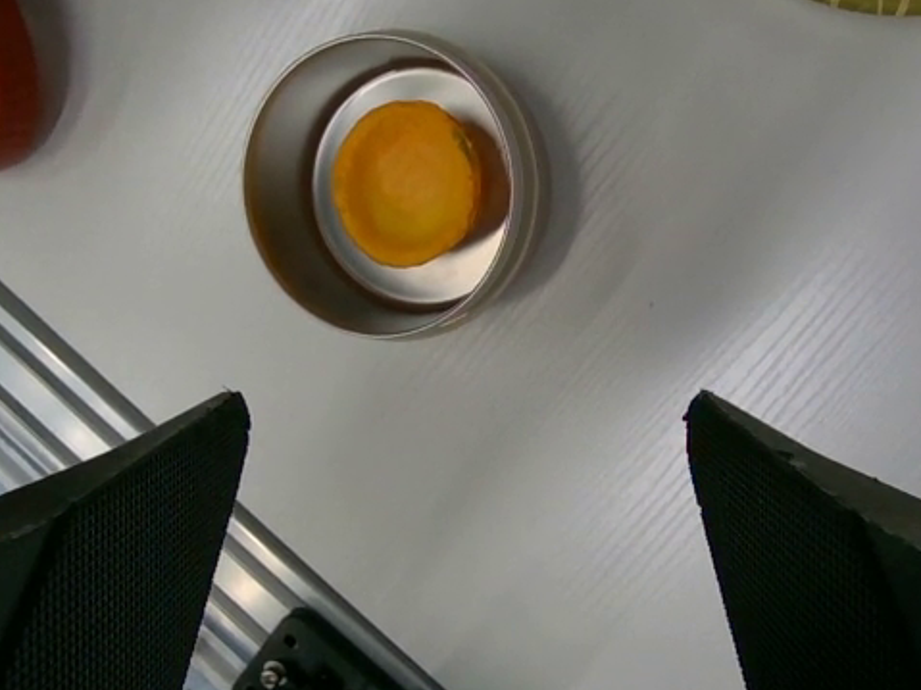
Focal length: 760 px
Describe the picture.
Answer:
A gripper's two dark jaws hover over a pale surface where a round metal container holds a round orange item, with metal rails at the lower left.
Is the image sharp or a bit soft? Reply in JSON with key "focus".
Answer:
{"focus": "a bit soft"}
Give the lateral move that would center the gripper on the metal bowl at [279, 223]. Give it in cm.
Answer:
8 centimeters left.
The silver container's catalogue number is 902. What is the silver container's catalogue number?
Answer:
902
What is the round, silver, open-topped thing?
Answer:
A metal bowl or tin
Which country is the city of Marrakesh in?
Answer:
Marrakesh is in Morocco.
